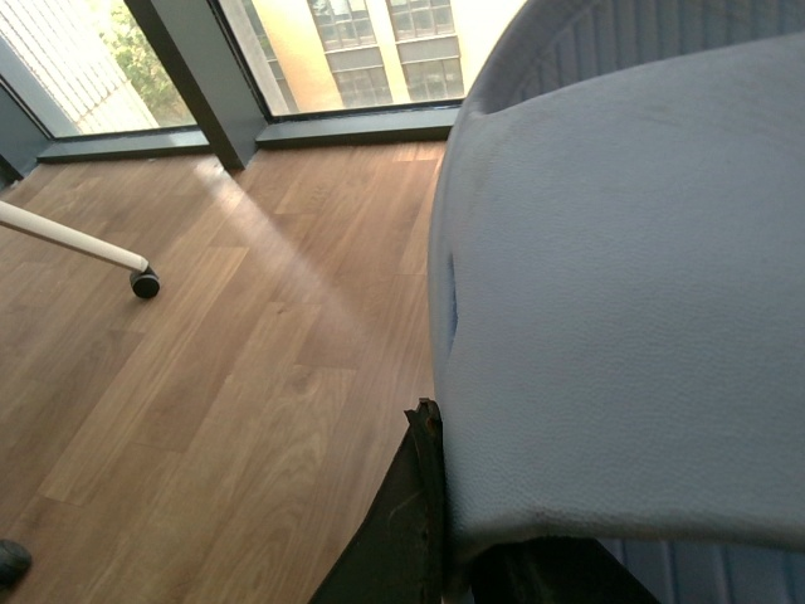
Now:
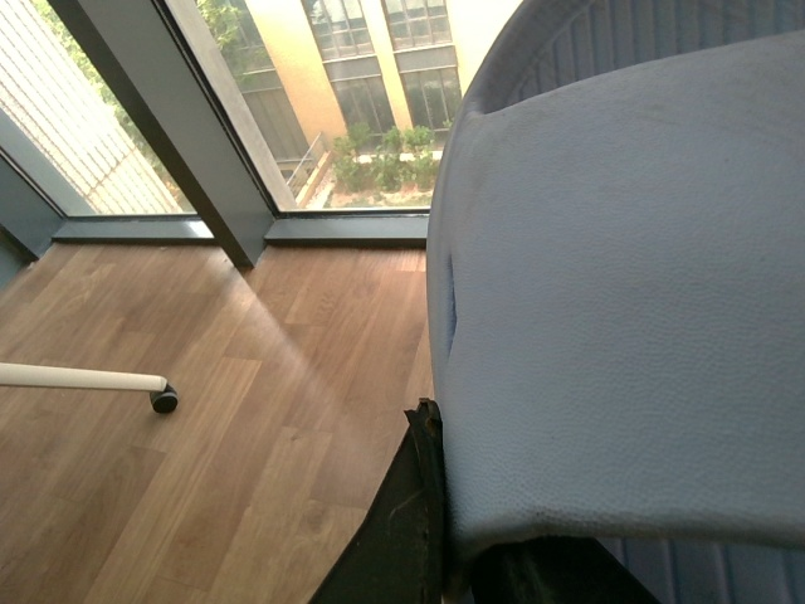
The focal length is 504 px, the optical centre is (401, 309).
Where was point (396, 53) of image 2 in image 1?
[399, 43]
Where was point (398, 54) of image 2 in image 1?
[400, 45]
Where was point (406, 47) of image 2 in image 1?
[409, 37]
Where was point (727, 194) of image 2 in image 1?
moved
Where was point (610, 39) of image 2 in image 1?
moved
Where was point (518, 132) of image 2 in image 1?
on the gripper
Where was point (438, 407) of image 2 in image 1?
on the gripper
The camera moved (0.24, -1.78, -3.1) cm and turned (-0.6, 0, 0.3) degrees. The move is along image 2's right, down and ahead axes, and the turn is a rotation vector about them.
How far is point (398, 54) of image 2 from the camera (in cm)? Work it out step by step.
Same point in image 1: (400, 45)
Lens distortion: small
Corrected for the turn = (400, 45) rotated by (0.6, 0, -0.3) degrees = (399, 38)
Shift in y = 38 - 54 = -16 px
Pixels from centre = 38 - 309 = -271 px
Depth = (focal length * move down - pixels from centre * move ahead) / shift = (504 * (-1.78) - (-271) * (-3.1)) / (-16) = (-897.12 - 840.1) / (-16) = -1737.22 / (-16) = 108.6 cm
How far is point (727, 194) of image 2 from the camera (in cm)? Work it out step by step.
Same point in image 1: it moved, so can't triangulate
Depth by eye: about 6.4 cm
